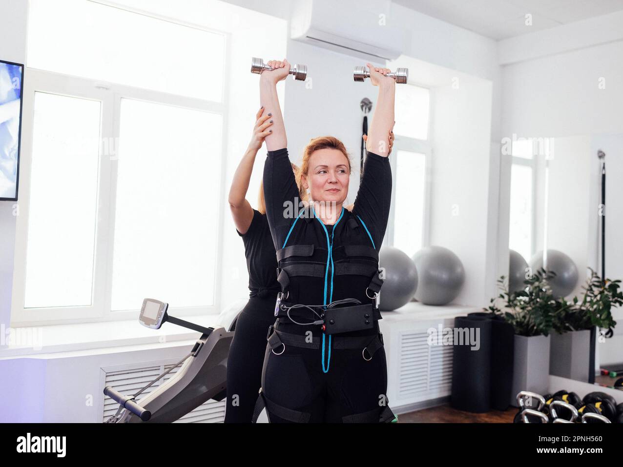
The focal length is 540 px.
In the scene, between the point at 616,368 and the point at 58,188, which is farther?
the point at 616,368

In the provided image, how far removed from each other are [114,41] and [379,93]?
7.42ft

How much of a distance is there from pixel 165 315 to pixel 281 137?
84 centimetres

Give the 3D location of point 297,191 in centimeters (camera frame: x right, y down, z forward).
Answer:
(-4, -12, 149)

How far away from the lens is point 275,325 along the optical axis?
148 cm

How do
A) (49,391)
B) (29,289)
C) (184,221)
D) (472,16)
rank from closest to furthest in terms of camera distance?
1. (49,391)
2. (29,289)
3. (184,221)
4. (472,16)

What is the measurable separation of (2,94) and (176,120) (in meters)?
1.24

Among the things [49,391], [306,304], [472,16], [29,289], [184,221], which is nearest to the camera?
[306,304]

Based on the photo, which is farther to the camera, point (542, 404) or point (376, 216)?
point (542, 404)

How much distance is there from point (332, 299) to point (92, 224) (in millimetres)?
2188

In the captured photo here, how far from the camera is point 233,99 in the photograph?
357cm

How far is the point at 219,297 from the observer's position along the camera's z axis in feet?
11.9

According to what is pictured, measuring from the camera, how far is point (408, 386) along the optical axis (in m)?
3.89

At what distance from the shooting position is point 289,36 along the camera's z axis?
3.29 m

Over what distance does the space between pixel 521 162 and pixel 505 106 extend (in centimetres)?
59

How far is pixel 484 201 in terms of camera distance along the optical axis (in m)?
4.45

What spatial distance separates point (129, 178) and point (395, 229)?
2.32 meters

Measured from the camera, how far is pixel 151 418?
1.95 m

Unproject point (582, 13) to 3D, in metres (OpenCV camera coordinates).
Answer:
(2.01, -1.63, 3.98)

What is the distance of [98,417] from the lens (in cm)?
253

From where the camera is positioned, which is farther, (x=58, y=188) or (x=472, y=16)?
(x=472, y=16)

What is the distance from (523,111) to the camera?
4.55m

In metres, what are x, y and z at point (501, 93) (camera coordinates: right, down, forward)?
(1.66, -1.22, 4.69)
